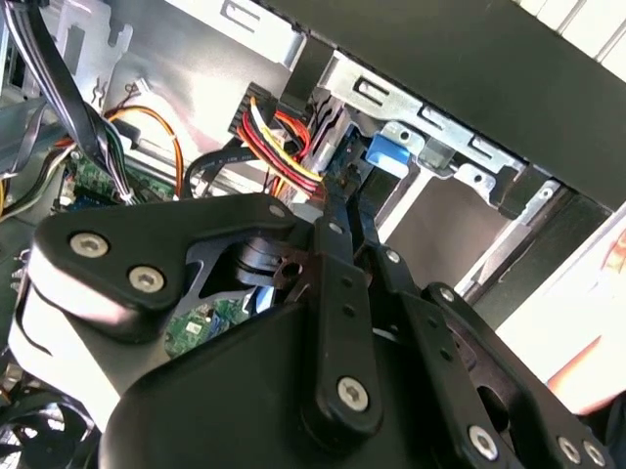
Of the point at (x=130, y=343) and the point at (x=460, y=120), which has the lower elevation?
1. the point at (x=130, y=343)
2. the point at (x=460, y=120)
2.
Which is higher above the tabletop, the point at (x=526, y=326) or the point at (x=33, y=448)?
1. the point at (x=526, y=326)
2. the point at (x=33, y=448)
2.
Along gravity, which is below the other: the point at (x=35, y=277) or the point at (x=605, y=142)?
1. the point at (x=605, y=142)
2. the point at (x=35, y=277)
1.
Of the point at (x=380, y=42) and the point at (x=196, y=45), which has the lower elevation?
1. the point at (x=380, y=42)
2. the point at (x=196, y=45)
2.
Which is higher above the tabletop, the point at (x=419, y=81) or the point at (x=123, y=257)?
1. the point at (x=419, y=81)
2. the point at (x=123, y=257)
2.
